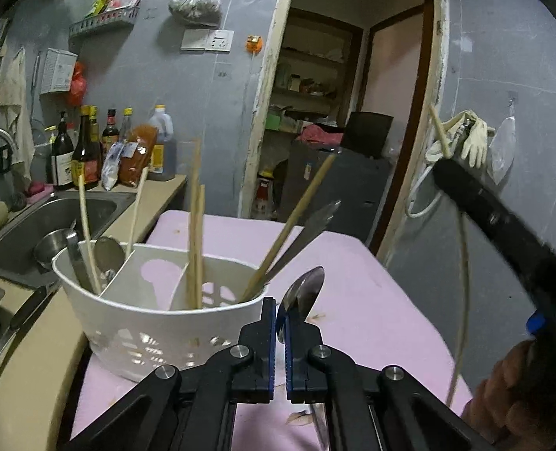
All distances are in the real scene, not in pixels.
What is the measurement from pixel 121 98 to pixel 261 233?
727 millimetres

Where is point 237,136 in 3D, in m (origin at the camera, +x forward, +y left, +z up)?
(0.785, 0.140, 0.311)

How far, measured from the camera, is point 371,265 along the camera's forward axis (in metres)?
0.474

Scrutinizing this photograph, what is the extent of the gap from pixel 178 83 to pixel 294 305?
0.836 meters

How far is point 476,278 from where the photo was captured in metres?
0.651

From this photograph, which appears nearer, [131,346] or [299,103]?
[131,346]

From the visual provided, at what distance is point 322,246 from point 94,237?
0.475 m

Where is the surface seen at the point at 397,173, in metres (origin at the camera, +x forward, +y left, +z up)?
(1.039, -0.577, 0.262)

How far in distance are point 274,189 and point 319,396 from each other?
191.0cm

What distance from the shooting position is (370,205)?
1399 millimetres

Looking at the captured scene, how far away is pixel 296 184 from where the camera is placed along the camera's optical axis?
150.9cm

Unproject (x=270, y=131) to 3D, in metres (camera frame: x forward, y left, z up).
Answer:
(1.951, 0.064, 0.811)

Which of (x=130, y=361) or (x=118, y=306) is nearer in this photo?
(x=118, y=306)

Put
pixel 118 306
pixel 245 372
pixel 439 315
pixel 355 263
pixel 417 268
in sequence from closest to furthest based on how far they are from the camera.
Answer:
pixel 245 372 < pixel 118 306 < pixel 355 263 < pixel 439 315 < pixel 417 268

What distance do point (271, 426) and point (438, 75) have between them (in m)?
1.257

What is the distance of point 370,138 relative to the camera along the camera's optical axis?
1376 millimetres

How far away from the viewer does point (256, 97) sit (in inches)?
28.89

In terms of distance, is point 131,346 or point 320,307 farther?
point 320,307

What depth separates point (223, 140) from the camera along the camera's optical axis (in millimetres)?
783

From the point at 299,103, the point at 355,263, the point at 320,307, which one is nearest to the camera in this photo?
the point at 320,307

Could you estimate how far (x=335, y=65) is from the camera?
1.777 metres

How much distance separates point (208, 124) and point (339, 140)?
1249 millimetres

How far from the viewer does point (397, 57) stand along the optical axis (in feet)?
3.913
